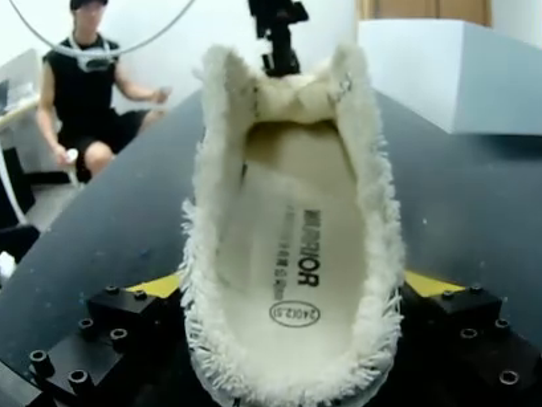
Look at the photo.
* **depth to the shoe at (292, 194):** 13.4cm
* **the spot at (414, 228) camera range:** 15.7cm
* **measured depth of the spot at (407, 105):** 37.9cm
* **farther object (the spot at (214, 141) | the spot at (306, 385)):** the spot at (214, 141)
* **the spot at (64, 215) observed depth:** 18.8cm
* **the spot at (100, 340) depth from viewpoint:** 6.3cm
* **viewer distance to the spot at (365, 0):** 102.2cm
